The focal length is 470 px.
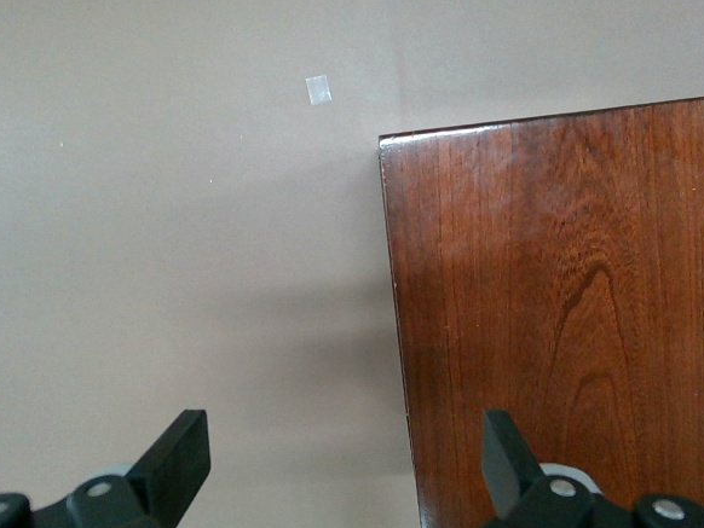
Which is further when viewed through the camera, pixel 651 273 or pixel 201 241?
pixel 201 241

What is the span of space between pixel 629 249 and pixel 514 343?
0.365ft

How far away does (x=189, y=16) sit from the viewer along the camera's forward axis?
52.7 cm

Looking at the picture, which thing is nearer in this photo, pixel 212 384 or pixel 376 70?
pixel 376 70

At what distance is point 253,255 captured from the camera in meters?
0.574

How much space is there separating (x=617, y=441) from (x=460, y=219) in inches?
8.98

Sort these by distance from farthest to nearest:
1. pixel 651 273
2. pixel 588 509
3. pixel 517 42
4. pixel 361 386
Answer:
pixel 361 386 > pixel 517 42 > pixel 651 273 > pixel 588 509

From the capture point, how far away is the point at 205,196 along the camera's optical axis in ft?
1.849

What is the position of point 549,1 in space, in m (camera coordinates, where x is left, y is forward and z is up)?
(-0.218, 0.510, 0.289)

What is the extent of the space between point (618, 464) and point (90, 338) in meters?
0.605

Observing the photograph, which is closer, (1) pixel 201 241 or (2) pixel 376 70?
(2) pixel 376 70

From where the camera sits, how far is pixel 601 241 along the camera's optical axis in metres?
0.349

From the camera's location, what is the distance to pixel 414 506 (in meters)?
0.629

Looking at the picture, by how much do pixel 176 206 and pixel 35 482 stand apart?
1.448ft

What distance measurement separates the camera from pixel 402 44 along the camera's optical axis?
0.524 meters

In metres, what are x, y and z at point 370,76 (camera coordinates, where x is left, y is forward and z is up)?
(-0.021, 0.531, 0.213)

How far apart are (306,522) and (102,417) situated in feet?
1.018

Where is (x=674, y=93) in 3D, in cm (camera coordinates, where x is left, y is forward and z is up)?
(-36.4, 52.2, 19.3)

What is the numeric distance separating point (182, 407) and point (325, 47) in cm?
48.3

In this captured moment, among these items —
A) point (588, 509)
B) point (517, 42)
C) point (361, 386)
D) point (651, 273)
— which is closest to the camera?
point (588, 509)

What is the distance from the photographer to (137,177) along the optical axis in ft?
1.846

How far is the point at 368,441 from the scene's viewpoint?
614mm

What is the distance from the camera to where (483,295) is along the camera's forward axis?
0.359 m
